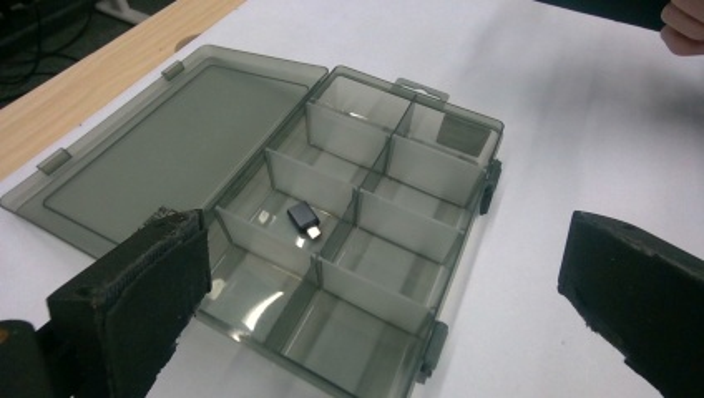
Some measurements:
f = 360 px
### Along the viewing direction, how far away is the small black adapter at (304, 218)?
Approximately 23.4 centimeters.

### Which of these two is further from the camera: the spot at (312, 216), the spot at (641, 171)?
It would be the spot at (641, 171).

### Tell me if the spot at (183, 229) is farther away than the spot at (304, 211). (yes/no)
No.

